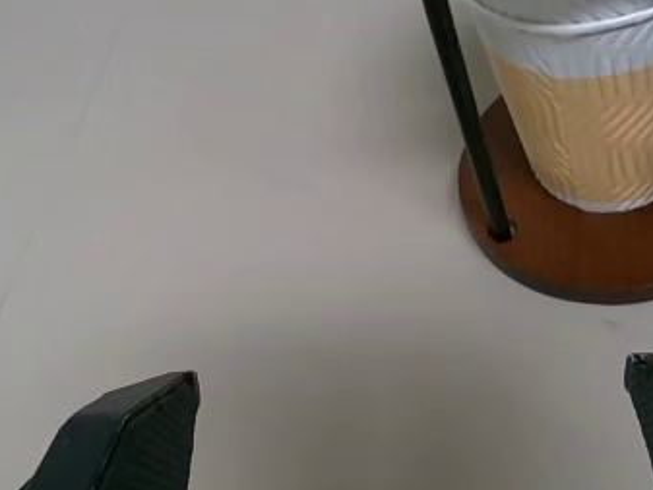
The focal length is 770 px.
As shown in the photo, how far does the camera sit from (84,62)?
1.312ft

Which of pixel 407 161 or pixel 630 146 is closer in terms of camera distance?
pixel 630 146

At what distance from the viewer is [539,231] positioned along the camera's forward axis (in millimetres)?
251

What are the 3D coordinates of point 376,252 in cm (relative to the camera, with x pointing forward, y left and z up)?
(27.4, -1.8, -0.3)

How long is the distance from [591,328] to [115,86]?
0.257 metres

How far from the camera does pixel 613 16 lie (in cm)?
18.1

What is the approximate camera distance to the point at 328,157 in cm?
30.5

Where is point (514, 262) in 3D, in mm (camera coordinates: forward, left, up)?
(248, -61, -6)

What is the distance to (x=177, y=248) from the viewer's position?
30.6 centimetres

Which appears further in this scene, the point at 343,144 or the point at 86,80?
the point at 86,80

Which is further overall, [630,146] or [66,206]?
[66,206]

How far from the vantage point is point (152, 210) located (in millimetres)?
324

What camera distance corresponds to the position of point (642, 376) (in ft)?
0.331

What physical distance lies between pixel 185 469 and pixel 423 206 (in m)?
0.194

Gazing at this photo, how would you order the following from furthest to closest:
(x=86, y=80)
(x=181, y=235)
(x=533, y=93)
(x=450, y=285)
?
(x=86, y=80) > (x=181, y=235) > (x=450, y=285) > (x=533, y=93)

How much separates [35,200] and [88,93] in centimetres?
6.5

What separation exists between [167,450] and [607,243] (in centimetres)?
18.7

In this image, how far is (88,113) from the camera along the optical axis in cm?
37.5

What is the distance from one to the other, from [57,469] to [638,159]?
20.0 centimetres

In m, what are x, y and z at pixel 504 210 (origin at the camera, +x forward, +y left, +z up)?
(0.260, -0.060, 0.012)

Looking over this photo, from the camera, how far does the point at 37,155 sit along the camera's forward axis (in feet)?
1.214

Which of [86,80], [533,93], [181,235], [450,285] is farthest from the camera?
[86,80]

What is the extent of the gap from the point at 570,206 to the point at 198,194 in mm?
149
